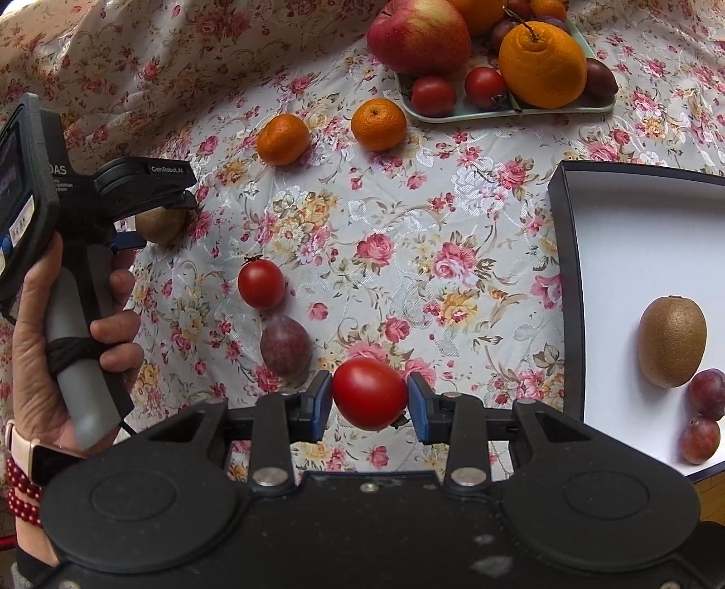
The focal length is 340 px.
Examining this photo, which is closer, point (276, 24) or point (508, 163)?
point (508, 163)

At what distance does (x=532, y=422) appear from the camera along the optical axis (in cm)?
7.4

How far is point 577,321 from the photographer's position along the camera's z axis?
0.16 meters

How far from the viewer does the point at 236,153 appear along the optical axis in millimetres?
268

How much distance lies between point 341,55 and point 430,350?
0.895 feet

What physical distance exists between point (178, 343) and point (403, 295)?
0.657ft

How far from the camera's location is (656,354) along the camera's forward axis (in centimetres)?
14.6

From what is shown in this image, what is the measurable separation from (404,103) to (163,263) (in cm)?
25.9

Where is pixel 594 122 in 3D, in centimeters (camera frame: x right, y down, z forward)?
(17.9, -14.0, 20.1)

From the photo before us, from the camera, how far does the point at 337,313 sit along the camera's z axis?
0.23m

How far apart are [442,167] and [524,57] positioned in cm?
10.3

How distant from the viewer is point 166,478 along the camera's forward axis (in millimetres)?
49

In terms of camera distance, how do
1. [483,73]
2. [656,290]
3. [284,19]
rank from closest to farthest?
[656,290]
[483,73]
[284,19]

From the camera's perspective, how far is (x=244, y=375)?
9.57 inches

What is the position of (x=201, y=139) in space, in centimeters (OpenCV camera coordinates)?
(-17.5, -16.3, 28.9)

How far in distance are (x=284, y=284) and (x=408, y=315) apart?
0.291 feet

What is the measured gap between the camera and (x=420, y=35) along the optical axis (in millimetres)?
175

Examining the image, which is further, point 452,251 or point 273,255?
point 273,255

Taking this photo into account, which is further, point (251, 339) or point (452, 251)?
point (251, 339)

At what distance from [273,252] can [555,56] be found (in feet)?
0.82

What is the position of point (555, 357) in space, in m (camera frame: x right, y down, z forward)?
(0.119, 0.039, 0.193)

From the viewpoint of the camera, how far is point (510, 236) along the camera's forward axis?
0.21 meters

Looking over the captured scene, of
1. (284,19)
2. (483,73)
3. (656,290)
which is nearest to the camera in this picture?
(656,290)
